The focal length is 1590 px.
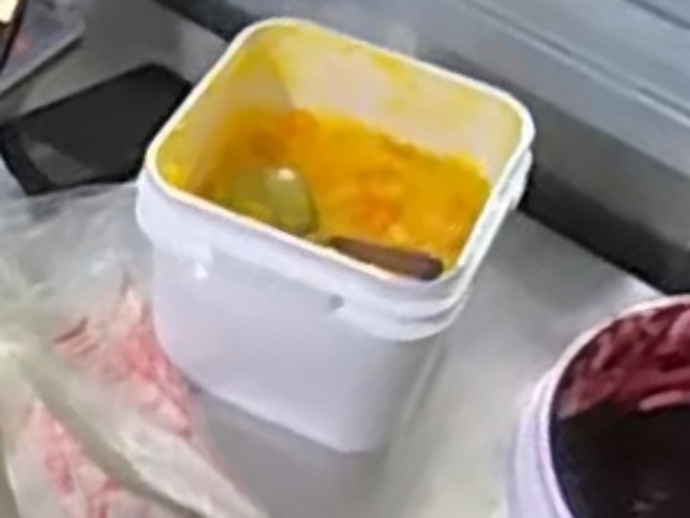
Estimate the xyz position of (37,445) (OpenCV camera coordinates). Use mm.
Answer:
(-148, 90, 763)

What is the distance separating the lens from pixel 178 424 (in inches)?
31.74

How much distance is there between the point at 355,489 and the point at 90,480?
0.19 meters

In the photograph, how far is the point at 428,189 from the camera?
0.86m

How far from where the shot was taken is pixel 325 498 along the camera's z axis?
2.915 feet

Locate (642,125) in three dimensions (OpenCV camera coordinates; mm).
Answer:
(172, -78, 945)

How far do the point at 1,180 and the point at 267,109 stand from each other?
15.7 cm

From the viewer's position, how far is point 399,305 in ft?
2.46

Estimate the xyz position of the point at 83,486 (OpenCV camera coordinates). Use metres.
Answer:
(-0.123, 0.107, 0.744)

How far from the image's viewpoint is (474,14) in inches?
38.30

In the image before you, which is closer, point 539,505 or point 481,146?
point 539,505

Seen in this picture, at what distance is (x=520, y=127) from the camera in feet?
2.72

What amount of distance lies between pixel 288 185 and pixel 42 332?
0.16m

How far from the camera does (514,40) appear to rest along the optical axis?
3.165ft

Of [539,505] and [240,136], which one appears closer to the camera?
[539,505]

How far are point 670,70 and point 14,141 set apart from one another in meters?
0.39

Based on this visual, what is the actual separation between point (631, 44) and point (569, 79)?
42mm

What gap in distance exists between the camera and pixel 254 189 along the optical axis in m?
0.87

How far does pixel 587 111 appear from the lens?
95.8 cm

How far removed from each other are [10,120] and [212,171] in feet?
0.56
